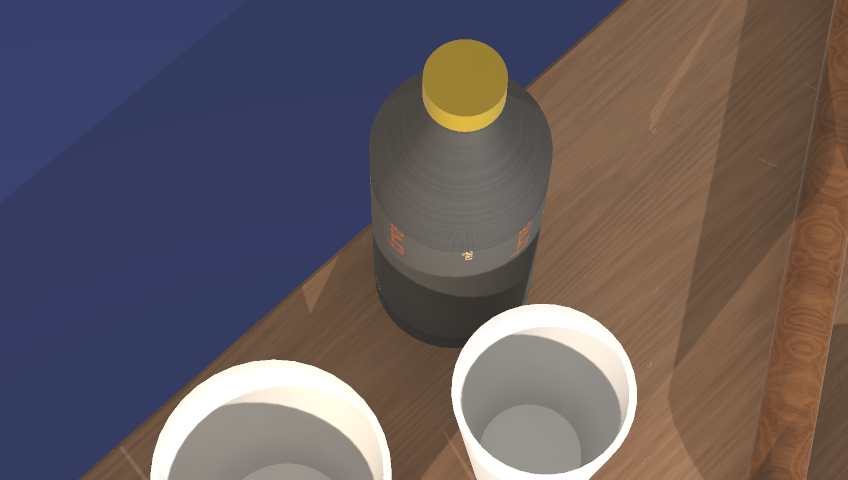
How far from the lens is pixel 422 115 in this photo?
71.5 centimetres

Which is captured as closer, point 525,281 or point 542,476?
point 542,476

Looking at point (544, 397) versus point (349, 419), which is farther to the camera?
point (544, 397)

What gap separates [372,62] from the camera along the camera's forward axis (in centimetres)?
165.3

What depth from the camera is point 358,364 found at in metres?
0.87

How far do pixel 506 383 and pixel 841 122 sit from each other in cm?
19.6

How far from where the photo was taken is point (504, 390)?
83.4 centimetres

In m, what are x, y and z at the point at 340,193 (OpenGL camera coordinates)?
(-0.068, 0.038, -1.610)

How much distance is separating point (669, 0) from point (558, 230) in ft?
0.42

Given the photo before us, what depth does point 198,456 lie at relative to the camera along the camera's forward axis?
790 mm

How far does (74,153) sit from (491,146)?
959 mm

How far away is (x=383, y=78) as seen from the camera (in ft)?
5.41

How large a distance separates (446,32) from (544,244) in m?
0.80

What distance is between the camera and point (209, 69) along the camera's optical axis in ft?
5.41

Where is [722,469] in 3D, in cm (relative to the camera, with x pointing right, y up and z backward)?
(12.9, -9.9, -85.0)

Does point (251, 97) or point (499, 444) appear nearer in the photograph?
point (499, 444)

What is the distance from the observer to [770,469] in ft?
2.71
